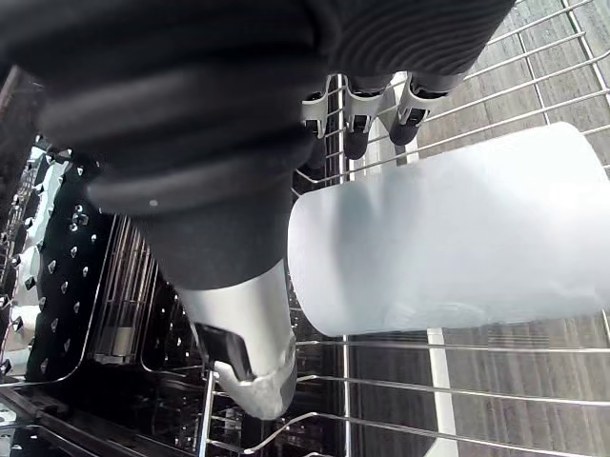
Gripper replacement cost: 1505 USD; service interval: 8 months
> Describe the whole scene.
A black and white robotic hand reaches in from the top of the view, close to a smooth white rounded object lying on a metal wire rack. Wood-look flooring with a grey-brown grain shows through the wires on the right. On the left there are darker wire racks and a black panel covered in small shiny studs or holes.
> Let me know whether the point at (447, 238) is farther from the camera than 20 cm. Return a boolean.
False
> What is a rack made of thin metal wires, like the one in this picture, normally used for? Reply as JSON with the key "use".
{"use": "holding or storing items while letting air or water pass through"}
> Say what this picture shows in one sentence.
A robot's black and white fingers are beside a smooth white object resting on a metal wire rack.
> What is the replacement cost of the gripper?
1505 USD
